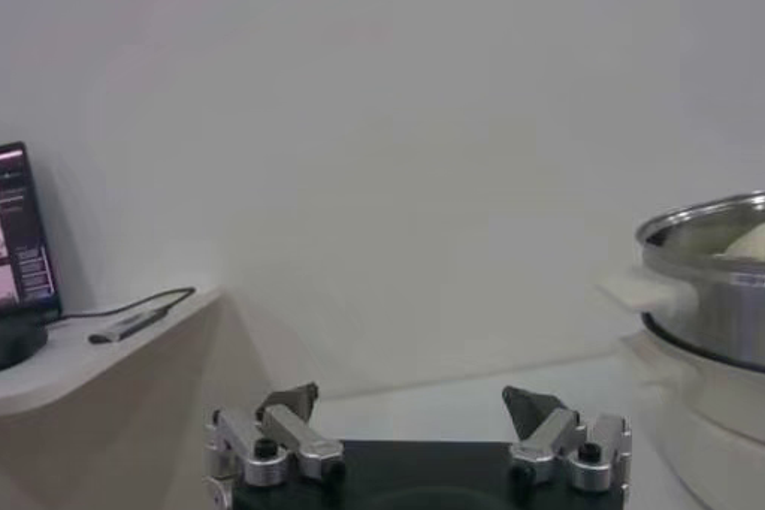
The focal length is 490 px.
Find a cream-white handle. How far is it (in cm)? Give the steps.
Position in the image: (647, 292)
Endpoints: (605, 278), (694, 309)
Apparent size = sqrt((694 - 605)^2 + (309 - 278)^2) = 94 px
Physical size: about 7.4 cm
Distance = focal length * physical size / apparent size = 490 * 7.4 / 94 = 38.6 cm
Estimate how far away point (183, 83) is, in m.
0.671
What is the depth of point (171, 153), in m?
0.692
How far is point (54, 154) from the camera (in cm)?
70.9
